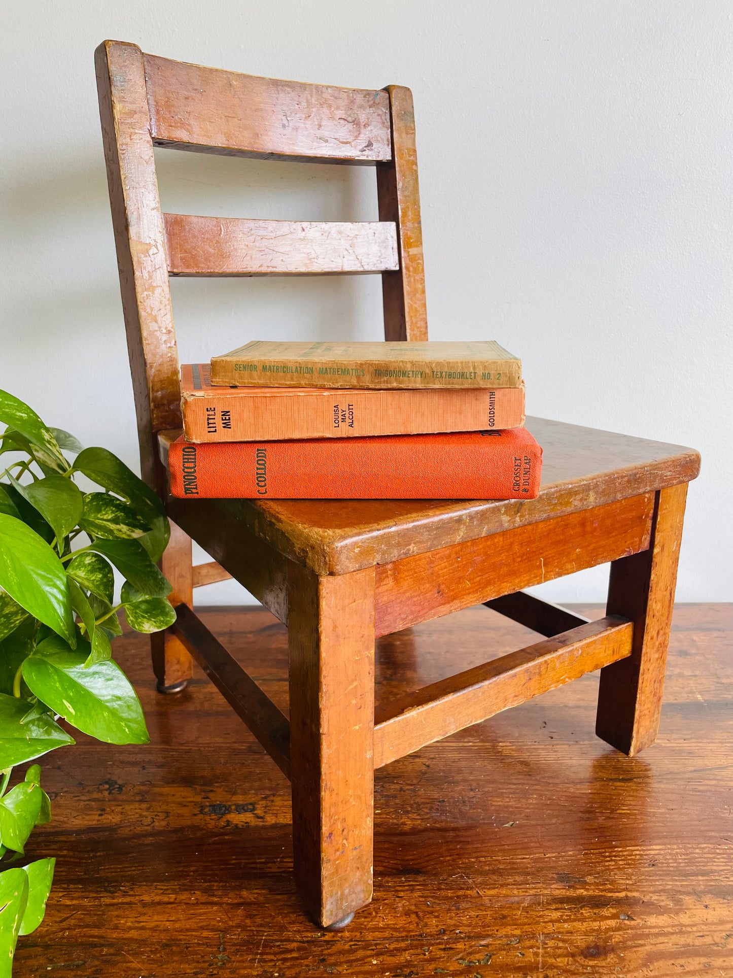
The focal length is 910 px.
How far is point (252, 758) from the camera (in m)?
0.675
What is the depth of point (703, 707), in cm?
74.5
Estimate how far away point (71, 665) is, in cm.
47.1
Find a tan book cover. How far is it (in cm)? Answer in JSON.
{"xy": [336, 411], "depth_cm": 49.3}
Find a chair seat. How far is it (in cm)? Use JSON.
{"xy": [461, 519], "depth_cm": 49.7}
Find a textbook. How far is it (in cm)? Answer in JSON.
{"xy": [361, 468], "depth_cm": 49.7}
